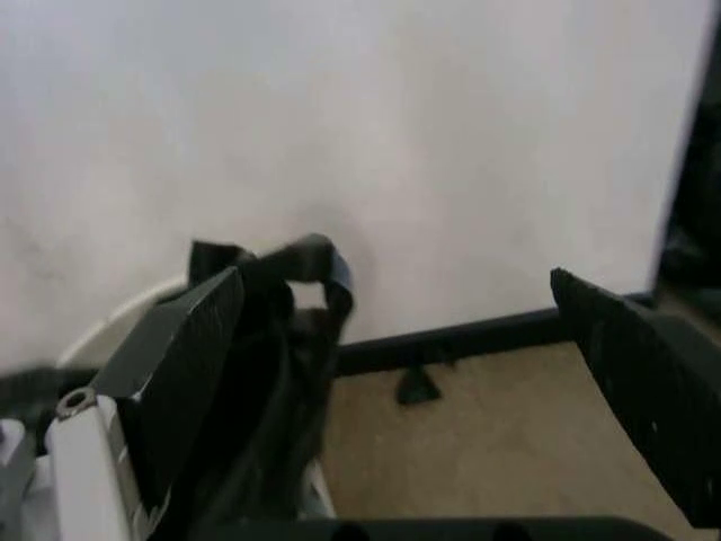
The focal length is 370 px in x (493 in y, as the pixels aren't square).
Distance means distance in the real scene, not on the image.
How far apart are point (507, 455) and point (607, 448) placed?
0.115m

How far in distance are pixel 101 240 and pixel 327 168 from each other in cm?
33.8

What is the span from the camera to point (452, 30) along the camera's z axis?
14.38 inches

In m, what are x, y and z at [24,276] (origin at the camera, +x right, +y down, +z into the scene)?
(-0.504, 0.006, 0.558)

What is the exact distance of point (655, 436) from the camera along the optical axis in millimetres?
82

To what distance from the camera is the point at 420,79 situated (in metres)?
0.389

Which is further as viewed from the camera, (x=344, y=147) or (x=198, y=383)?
(x=344, y=147)

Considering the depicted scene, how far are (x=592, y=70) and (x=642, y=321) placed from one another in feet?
1.229

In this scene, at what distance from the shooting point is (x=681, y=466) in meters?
0.075

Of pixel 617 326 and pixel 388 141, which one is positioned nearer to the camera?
pixel 617 326

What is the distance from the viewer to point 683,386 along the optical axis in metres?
0.074

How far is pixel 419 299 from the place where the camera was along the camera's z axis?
0.526m

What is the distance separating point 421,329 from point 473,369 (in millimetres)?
90

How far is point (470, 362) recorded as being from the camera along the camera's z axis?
1.829 ft

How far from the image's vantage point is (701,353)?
77 mm

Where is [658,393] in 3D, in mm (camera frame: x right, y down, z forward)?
(68, 20, 80)

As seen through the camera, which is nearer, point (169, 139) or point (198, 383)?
point (198, 383)
